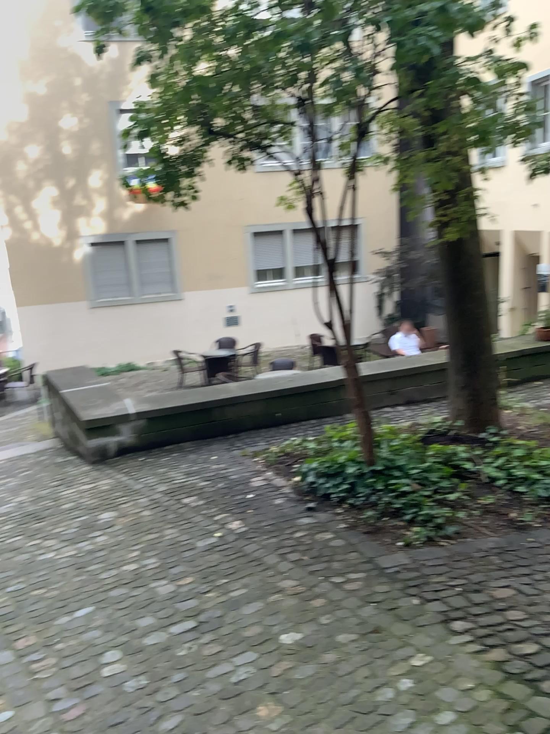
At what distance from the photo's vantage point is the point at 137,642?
2557 mm

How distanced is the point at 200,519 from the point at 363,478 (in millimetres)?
1085

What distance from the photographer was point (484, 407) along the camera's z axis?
4.79 meters

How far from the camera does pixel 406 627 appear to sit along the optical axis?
8.18ft

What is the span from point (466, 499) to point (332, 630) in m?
1.56

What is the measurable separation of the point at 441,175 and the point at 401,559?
2449 millimetres

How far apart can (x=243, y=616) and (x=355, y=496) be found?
4.59 ft

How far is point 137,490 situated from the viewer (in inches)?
178

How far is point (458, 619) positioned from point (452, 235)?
2.85 m

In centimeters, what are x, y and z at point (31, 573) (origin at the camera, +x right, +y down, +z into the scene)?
(-131, 116, 331)

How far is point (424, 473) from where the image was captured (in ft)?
13.3

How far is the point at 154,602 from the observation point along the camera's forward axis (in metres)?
2.87

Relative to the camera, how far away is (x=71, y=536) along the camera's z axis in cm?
378

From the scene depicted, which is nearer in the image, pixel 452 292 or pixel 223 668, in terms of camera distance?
pixel 223 668

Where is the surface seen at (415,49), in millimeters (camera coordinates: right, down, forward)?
(607, -1328, 2621)

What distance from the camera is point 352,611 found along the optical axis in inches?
105

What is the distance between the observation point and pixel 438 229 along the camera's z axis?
14.8 feet

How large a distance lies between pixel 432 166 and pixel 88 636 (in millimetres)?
3281

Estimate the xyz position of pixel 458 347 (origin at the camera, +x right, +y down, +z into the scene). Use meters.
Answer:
(1.40, -0.09, 4.64)

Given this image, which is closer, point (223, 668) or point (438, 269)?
point (223, 668)
